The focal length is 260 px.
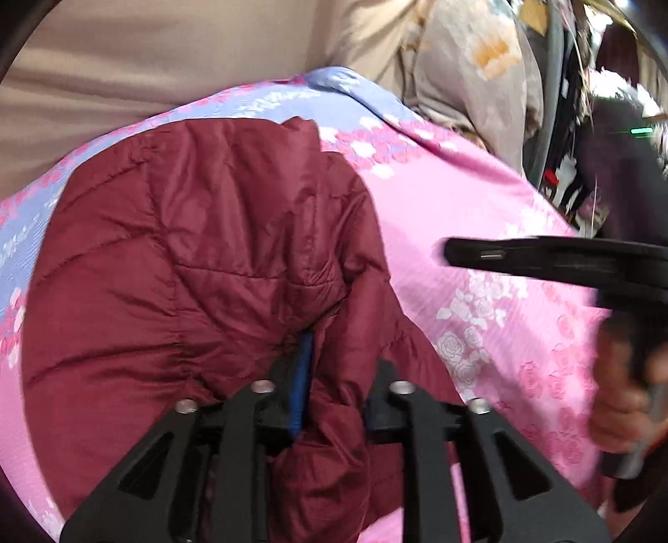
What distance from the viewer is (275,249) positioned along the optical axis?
5.23 inches

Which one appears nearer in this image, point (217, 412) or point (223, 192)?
point (217, 412)

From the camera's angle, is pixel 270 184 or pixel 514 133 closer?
pixel 270 184

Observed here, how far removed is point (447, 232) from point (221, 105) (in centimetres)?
45.0

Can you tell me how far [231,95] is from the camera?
390 mm

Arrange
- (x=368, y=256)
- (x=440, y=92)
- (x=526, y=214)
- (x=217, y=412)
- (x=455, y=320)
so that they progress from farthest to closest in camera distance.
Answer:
(x=440, y=92) > (x=526, y=214) > (x=455, y=320) > (x=368, y=256) > (x=217, y=412)

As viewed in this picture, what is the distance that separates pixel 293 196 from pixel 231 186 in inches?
1.65

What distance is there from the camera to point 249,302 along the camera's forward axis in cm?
12.9

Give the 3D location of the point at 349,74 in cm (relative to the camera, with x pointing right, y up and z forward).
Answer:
(3.5, 40.4, 40.6)

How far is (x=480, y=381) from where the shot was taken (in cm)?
16.5

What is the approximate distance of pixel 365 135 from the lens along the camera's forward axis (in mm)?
364

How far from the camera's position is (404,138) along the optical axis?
1.270ft

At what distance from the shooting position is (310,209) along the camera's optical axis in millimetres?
132

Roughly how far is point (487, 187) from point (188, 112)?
540 mm

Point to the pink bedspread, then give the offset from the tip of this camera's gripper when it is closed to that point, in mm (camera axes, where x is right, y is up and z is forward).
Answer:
(480,217), offset (196, 109, 164)

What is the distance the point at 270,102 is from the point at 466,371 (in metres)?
0.505

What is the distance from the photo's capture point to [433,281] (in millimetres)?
223

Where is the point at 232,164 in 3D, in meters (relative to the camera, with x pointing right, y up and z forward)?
(-0.062, 0.067, 0.140)
